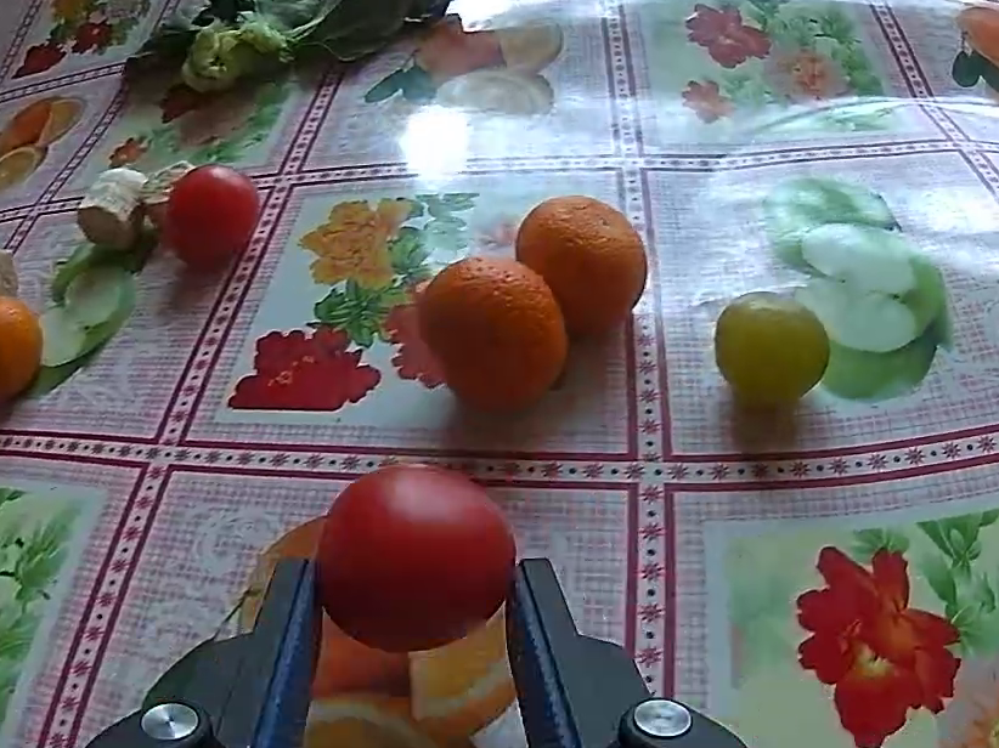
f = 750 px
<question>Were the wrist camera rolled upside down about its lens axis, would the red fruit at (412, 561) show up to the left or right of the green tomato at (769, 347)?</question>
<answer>right</answer>
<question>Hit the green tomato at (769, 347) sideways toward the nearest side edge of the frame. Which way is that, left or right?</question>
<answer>right</answer>
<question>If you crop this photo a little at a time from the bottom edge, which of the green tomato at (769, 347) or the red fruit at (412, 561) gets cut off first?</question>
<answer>the red fruit</answer>
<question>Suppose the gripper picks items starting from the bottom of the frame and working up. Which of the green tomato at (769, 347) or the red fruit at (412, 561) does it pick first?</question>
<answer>the red fruit</answer>
